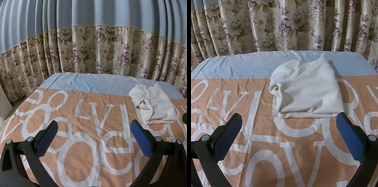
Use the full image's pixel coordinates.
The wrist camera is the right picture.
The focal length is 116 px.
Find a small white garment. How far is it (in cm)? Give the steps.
Location: (306, 90)
Endpoints: (273, 95), (338, 83)
Size in pixels = sqrt((338 - 273)^2 + (95 - 83)^2) = 66 px
Physical size ≈ 19.5 cm
Depth = focal length * physical size / size in pixels = 116 * 19.5 / 66 = 34.3 cm
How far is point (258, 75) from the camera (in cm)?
46.5
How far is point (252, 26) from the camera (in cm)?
71.7
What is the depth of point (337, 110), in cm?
28.1
